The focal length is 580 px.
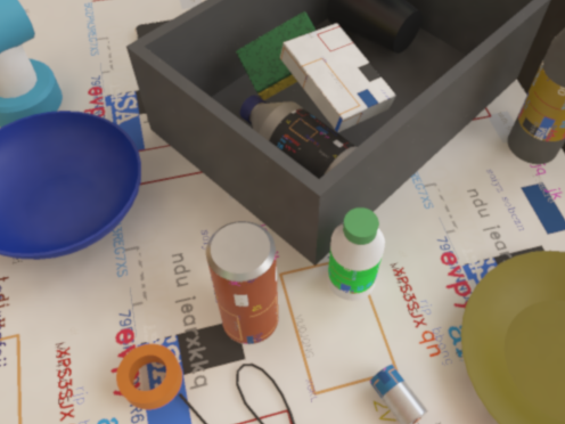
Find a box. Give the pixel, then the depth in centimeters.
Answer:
[336, 76], 57.8 centimeters

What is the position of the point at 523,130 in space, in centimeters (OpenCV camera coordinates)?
(26.8, -9.1, 63.7)

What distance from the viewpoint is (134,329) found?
552 mm

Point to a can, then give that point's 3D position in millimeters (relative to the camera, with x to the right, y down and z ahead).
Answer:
[245, 280], at (-27, 51, 434)

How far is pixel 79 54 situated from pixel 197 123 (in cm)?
27.6

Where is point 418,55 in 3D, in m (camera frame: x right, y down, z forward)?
(0.178, -0.204, 0.759)

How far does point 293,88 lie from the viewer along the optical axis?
726 mm

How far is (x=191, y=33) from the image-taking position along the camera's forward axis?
63.1 centimetres

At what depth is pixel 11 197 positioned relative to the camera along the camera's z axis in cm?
63.2

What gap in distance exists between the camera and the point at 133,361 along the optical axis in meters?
0.515

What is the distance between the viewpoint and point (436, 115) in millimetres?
588

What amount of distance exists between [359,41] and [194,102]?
0.309 metres

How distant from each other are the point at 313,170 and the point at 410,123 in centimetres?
10.6

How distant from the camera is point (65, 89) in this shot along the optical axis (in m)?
0.730

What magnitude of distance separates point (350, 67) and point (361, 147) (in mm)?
111

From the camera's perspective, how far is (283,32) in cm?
64.2
